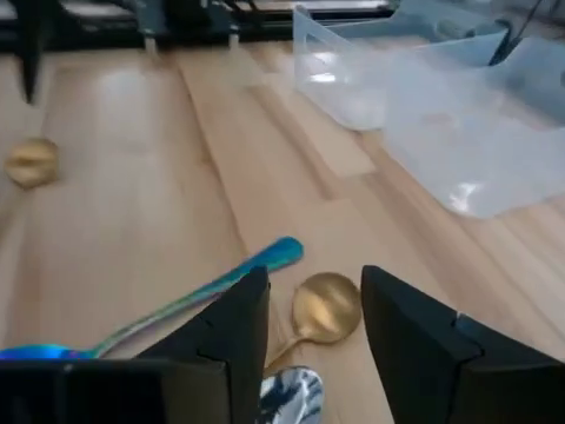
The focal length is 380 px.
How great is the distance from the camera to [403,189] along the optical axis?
31.9 cm

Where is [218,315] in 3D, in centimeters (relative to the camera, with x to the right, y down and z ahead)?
(-1.2, 2.0, 7.3)

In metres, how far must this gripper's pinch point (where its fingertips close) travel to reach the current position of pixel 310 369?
0.094

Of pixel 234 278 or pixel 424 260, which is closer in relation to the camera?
pixel 234 278

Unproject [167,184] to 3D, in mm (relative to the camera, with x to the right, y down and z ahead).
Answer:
(-90, -22, 302)

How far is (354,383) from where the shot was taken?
19.9 centimetres

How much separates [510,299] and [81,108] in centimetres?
40.0

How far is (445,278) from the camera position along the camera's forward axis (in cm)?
25.4

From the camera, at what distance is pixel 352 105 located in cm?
38.5

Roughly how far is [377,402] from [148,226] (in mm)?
182

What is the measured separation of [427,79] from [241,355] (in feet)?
0.999

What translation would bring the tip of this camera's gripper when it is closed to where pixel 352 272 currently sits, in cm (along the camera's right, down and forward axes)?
(3.5, 2.1, 14.2)

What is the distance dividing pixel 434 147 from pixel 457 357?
274mm

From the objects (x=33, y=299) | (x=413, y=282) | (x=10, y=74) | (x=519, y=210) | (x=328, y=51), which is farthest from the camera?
(x=10, y=74)

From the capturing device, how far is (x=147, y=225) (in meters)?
0.268

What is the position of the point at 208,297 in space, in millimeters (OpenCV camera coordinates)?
(-44, 51, 228)

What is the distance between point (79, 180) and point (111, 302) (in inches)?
4.82

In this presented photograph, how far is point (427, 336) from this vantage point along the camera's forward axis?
0.225 feet

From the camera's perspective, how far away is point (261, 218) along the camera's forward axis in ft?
0.923

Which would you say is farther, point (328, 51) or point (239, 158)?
point (328, 51)

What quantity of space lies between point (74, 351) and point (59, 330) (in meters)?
0.020

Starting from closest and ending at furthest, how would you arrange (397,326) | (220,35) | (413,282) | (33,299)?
(397,326) → (33,299) → (413,282) → (220,35)

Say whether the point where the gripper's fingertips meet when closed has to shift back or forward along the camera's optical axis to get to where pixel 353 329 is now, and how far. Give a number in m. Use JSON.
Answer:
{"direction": "forward", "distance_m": 0.102}

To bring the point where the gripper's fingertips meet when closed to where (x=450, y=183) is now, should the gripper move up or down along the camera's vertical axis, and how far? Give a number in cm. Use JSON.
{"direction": "up", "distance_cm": 4.2}

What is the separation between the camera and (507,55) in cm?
40.7

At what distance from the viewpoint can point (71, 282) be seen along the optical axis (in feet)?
0.755
